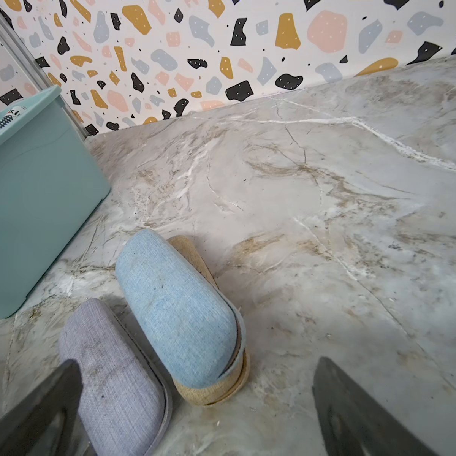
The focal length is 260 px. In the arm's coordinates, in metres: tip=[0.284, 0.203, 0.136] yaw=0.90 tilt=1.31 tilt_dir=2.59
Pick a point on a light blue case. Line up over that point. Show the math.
Light blue case: at (177, 307)
Where the gripper would land: (269, 439)
Gap right in the image ≈ -0.040 m
Gap up in the image ≈ 0.063 m
Image right, in the arm's axes = (cos(yaw), sin(yaw)) = (cos(0.90), sin(0.90)) = (0.622, 0.783)
Image up, in the arm's axes = (-sin(yaw), cos(yaw)) = (-0.783, 0.622)
Move = gap right * image right + gap up * image up = -0.040 * (0.622, 0.783) + 0.063 * (-0.783, 0.622) = (-0.074, 0.008) m
New position = tip + move = (0.284, 0.203) + (-0.074, 0.008) = (0.210, 0.211) m
Length of the move = sqrt((-0.074)^2 + 0.008^2) = 0.074 m
Lined up already (within 0.02 m)? 0.074 >= 0.02, so no
